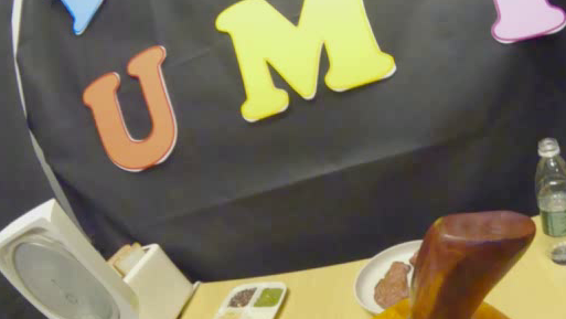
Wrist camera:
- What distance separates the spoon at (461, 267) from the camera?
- 3.1 inches.
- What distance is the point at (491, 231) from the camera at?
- 2.9 inches.
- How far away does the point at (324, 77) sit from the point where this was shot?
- 28.6 inches.
